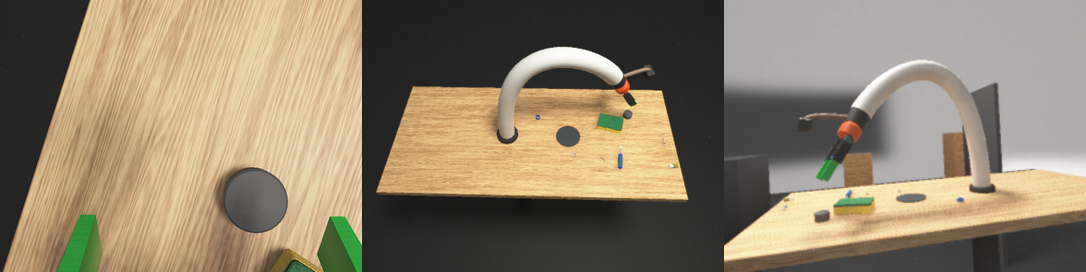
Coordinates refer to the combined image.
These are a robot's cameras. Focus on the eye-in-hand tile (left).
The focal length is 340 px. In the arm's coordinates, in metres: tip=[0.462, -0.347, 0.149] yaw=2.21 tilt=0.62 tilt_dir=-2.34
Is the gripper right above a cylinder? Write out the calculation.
Cylinder: pixel (255, 200)
Spot straight below the gripper: (216, 194)
Offset right in the picture ≈ 0.024 m
Offset up in the picture ≈ 0.000 m
Picture right, in the arm's axes = (cos(yaw), sin(yaw)) = (cos(2.21), sin(2.21)) = (-0.597, 0.803)
Picture up, in the arm's axes = (-sin(yaw), cos(yaw)) = (-0.803, -0.597)
Move = offset right · picture right + offset up · picture up = 0.024 · (-0.597, 0.803) + 0.000 · (-0.803, -0.597) = (-0.014, 0.019) m
Goal = tip + move = (0.462, -0.347) + (-0.014, 0.019) = (0.448, -0.328) m
Distance to move = √((-0.014)² + 0.019²) = 0.024 m
Lined up (within 0.02 m)? 0.024 ≥ 0.02, so no
